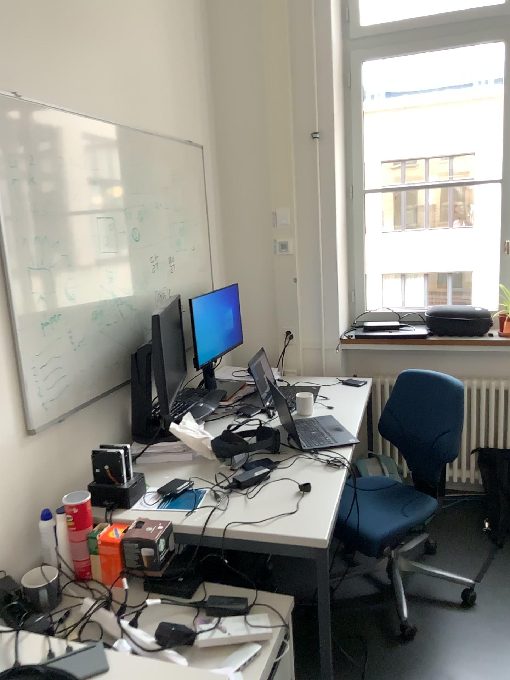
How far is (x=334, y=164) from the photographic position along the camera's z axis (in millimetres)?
3096

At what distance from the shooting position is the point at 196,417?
7.95 ft

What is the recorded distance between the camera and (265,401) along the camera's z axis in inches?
107

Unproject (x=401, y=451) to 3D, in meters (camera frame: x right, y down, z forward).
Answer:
(0.68, 0.55, 2.60)

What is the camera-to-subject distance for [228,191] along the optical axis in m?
3.22

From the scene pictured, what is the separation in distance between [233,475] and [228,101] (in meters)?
2.14

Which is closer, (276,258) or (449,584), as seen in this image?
(449,584)

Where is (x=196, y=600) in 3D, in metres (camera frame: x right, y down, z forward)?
(-0.16, 0.73, 1.53)

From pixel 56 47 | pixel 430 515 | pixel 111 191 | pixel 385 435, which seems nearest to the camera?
pixel 56 47

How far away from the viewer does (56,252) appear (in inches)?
72.0

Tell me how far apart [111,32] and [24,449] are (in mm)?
1567

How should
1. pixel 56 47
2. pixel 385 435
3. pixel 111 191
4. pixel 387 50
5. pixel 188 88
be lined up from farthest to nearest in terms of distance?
pixel 387 50 → pixel 188 88 → pixel 385 435 → pixel 111 191 → pixel 56 47

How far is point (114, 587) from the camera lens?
161 centimetres

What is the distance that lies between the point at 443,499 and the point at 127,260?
88.2 inches

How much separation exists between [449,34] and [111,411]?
8.54 ft

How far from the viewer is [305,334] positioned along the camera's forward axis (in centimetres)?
318

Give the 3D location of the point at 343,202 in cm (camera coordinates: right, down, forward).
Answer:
(51, -74, 321)

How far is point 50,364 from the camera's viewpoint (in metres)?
1.82

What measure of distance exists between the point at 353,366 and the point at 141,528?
77.0 inches

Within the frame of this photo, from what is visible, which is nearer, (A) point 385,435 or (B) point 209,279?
(A) point 385,435

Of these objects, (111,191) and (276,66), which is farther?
(276,66)

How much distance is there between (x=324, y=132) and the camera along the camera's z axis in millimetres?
3016

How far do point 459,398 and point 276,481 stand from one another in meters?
1.01
